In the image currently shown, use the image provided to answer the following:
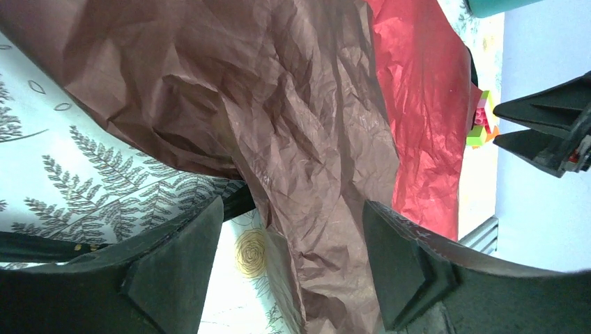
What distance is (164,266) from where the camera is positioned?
83 mm

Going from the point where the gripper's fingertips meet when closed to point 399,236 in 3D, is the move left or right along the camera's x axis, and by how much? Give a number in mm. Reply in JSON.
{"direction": "right", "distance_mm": 35}

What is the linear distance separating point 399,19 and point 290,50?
0.685 ft

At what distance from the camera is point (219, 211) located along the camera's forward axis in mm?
143

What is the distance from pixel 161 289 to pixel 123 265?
0.017m

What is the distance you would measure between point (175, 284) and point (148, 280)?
0.018m

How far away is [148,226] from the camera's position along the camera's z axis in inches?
6.83

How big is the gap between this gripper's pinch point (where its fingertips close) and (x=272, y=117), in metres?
0.056

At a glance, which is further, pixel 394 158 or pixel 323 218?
pixel 394 158

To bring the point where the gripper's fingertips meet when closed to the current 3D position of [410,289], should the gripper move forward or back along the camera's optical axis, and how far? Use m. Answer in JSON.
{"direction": "back", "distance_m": 0.062}

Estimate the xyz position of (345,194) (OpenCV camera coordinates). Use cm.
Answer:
(3.7, 1.9, 23.0)

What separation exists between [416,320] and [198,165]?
0.126 metres

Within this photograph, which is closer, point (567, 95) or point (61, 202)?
point (61, 202)

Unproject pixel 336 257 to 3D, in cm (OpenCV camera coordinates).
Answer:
(3.1, 6.8, 23.5)

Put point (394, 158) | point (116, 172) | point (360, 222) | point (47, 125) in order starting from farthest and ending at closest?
point (394, 158) > point (360, 222) > point (116, 172) > point (47, 125)

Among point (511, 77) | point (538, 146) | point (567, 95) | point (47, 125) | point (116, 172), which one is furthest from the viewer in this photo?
point (511, 77)

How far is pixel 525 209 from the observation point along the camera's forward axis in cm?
64.4

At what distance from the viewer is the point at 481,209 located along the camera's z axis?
0.591 metres

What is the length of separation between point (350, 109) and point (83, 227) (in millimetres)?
181

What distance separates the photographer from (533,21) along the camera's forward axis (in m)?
0.585

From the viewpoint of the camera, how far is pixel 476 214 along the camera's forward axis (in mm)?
572

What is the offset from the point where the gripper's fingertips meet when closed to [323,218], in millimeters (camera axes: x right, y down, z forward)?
(21, 16, 68)

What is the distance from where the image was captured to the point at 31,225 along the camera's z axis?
13.8cm

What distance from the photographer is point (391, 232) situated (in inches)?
4.05

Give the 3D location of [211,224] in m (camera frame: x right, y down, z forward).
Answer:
(-0.037, 0.024, 0.130)

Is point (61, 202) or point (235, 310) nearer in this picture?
point (61, 202)

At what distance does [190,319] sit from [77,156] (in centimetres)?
10.3
